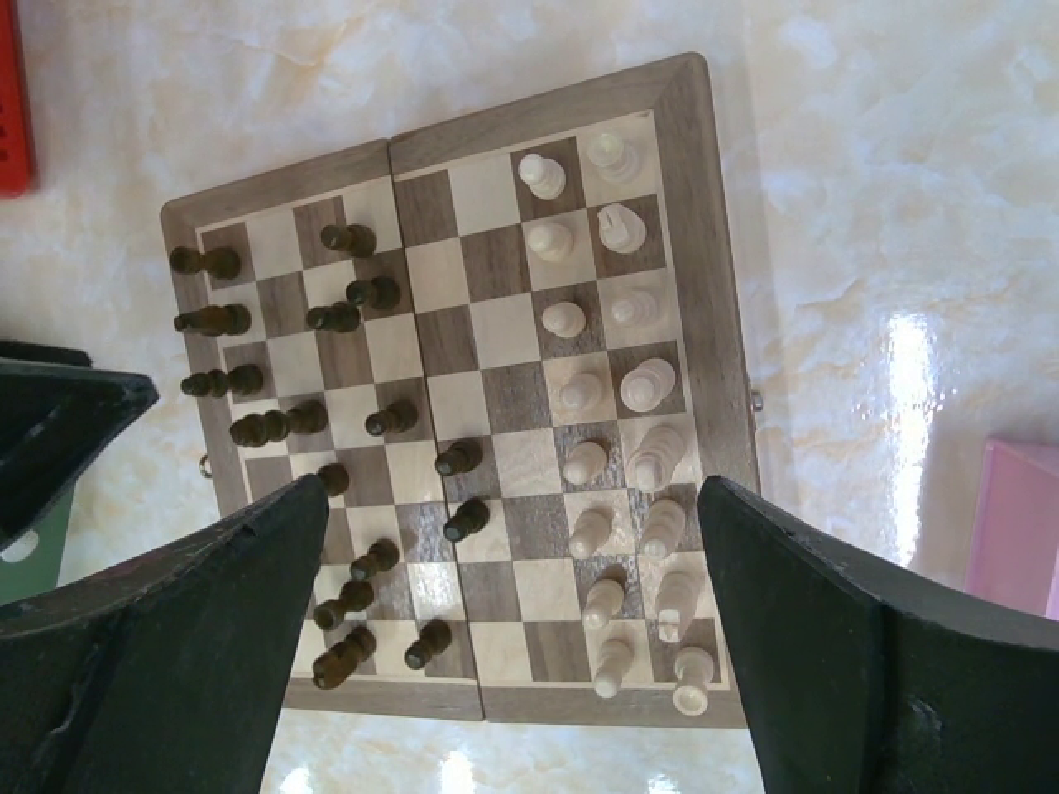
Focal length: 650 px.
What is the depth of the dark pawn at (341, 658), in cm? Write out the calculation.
Physical span ~ 3.7 cm
Endpoints: (314, 683), (370, 634)
Apparent span = sqrt((370 - 314)**2 + (683 - 634)**2) = 74 px
Depth = focal length * physical span / apparent span = 650 * 3.7 / 74 = 32.5 cm
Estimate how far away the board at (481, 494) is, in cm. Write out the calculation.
Physical span ~ 28.6 cm
Endpoints: (433, 128), (512, 720)
Apparent span = sqrt((512 - 433)**2 + (720 - 128)**2) = 597 px
Depth = focal length * physical span / apparent span = 650 * 28.6 / 597 = 31.1 cm
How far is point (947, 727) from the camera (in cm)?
6.4
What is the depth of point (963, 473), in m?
0.27
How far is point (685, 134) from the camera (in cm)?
26.1
